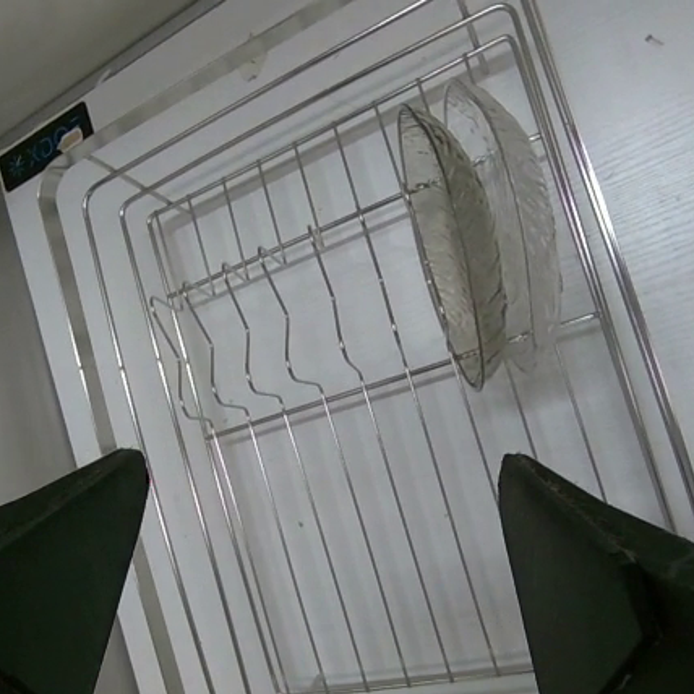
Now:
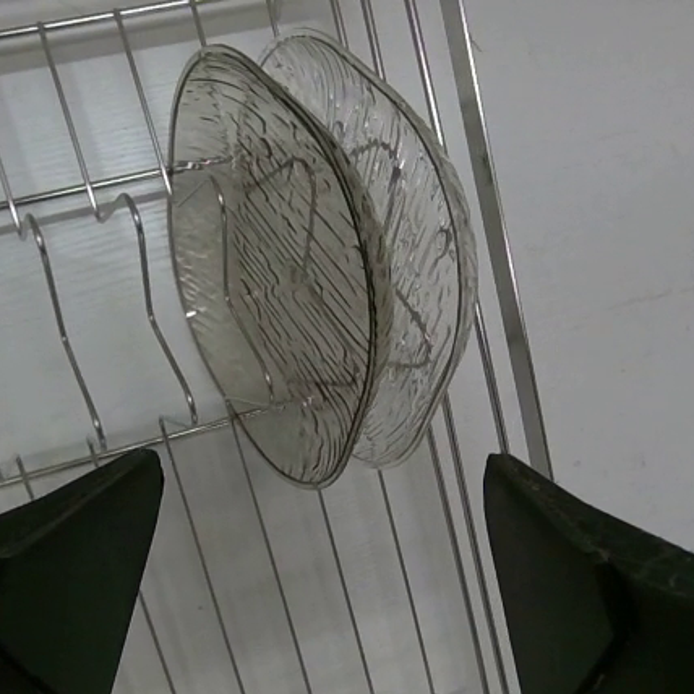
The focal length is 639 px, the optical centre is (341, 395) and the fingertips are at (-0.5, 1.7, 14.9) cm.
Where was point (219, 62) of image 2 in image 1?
[406, 114]
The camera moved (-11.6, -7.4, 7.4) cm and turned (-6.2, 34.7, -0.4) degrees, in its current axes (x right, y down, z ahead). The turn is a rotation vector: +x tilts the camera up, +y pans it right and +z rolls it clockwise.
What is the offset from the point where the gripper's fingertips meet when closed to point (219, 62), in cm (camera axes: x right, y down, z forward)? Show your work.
Same point in image 1: (406, 114)
Lens distortion: small
With the camera's turn undone = (406, 114) rotated by (6.2, -34.7, 0.4) degrees = (-18, -23)
Shift in x = -18 − 219 = -237 px
Pixels from centre = -18 − 341 = -359 px
Depth = (focal length × move right − pixels from centre × move ahead) / shift = (639 × (-11.6) − (-359) × 7.4) / (-237) = (-7412.4 − (-2656.6)) / (-237) = -4755.8 / (-237) = 20.1 cm
Right of the camera = (x − centre x) × depth / focal length = (219 − 341) × 20.1 / 639 = -3.8 cm
Down from the camera = (y − centre y) × depth / focal length = (62 − 395) × 20.1 / 639 = -10.5 cm
Offset = (right, down, depth) − fingertips = (-3.8, -10.5, 20.1) − (-0.5, 1.7, 14.9) = (-3.3, -12.2, 5.2) cm
Would closing now pinch that exact spot? no
